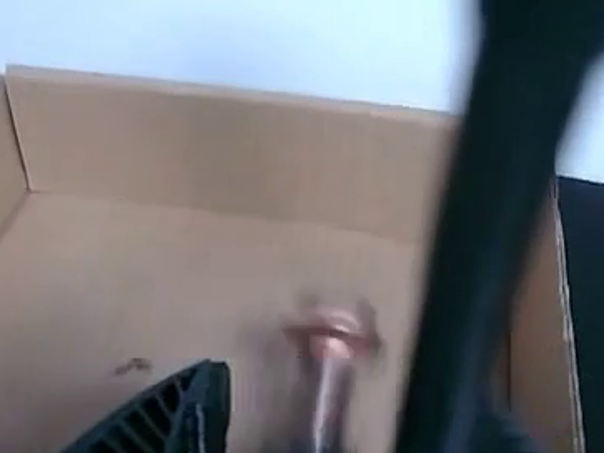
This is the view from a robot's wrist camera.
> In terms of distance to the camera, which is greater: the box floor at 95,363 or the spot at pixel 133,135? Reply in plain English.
That's the spot at pixel 133,135.
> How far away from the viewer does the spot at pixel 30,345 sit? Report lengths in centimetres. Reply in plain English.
I'd estimate 17 cm.
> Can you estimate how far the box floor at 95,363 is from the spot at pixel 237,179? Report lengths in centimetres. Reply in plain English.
Roughly 6 cm.
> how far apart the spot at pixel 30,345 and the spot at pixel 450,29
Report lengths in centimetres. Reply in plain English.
Around 14 cm.
